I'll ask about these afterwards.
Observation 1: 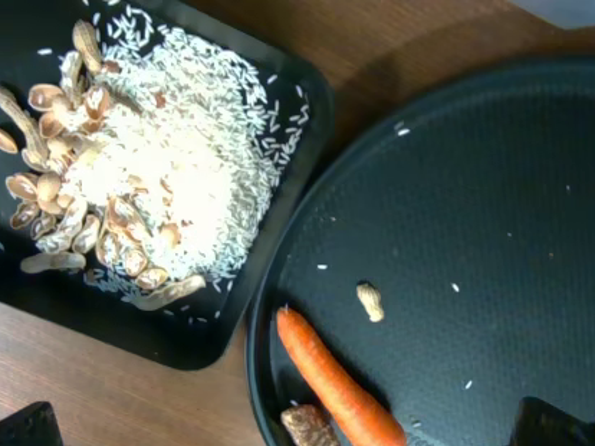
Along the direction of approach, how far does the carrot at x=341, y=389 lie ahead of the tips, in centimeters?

16.7 cm

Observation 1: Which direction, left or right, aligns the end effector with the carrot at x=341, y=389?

right

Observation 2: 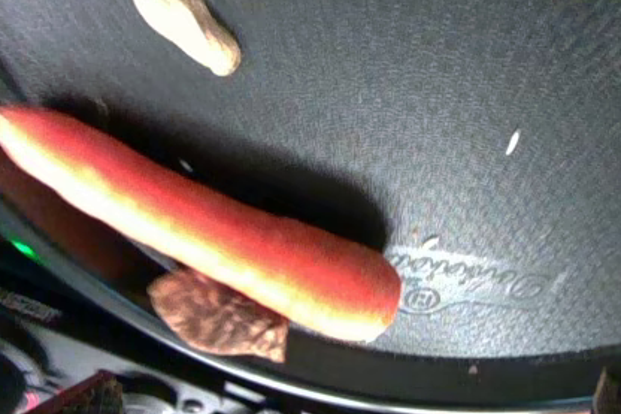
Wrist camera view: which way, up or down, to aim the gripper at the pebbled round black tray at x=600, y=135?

up

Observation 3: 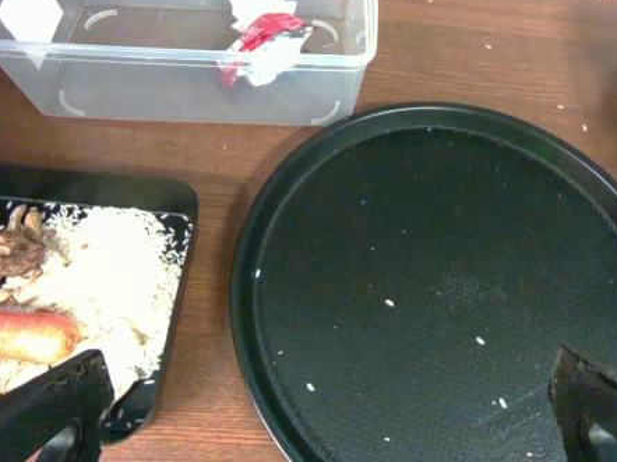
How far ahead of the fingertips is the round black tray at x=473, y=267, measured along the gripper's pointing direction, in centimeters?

24.9 cm

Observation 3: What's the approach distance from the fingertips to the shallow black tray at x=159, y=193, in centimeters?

27.1 cm

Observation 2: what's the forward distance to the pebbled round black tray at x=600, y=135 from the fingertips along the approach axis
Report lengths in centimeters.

7.7 cm

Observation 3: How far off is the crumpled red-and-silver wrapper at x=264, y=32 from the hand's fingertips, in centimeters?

40.6 cm

